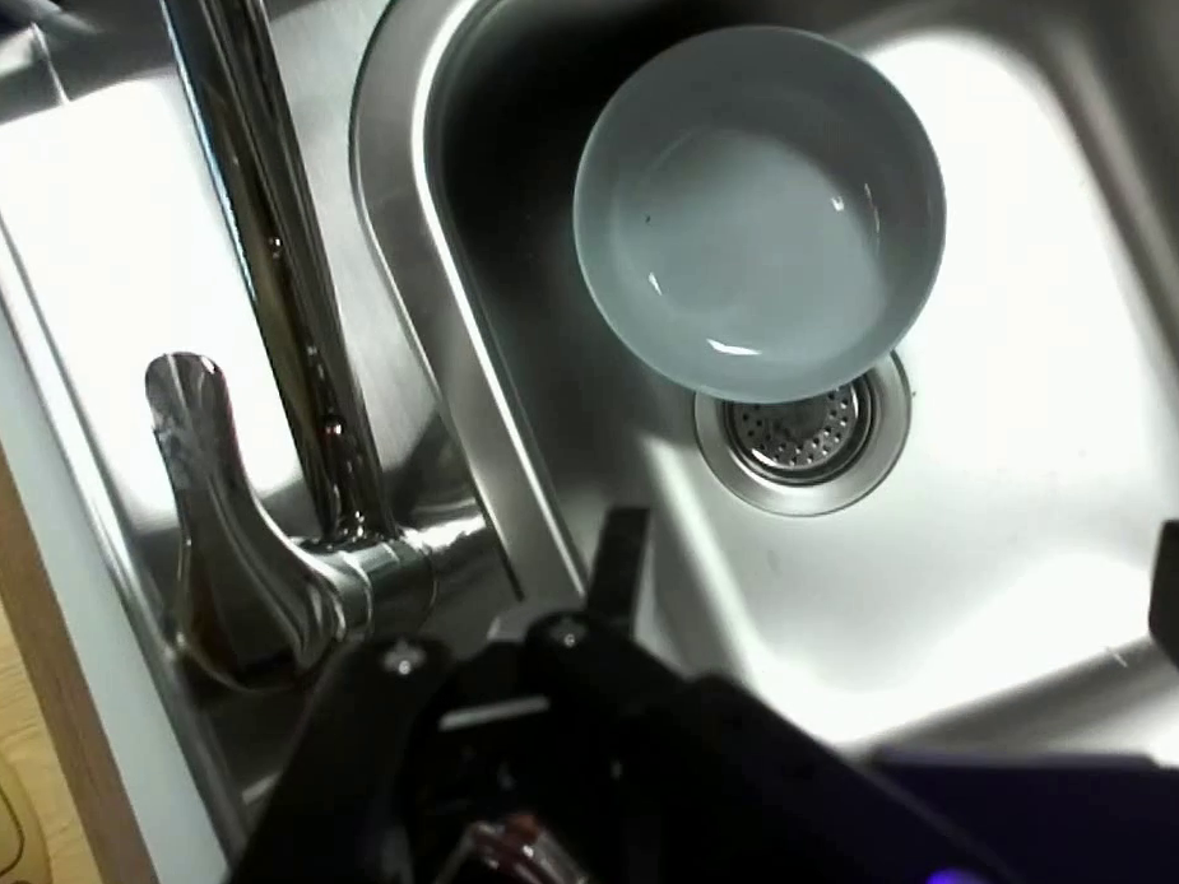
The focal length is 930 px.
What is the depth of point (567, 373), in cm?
49.5
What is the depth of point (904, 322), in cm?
44.8
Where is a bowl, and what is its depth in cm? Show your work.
Position in the image: (760, 212)
Edge pixels: (572, 214), (945, 214)
Apparent size = 945 − 572 = 373 px
Real size ≈ 18.0 cm
Distance = focal length × real size / apparent size = 930 × 18.0 / 373 = 44.9 cm
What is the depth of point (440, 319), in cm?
36.2
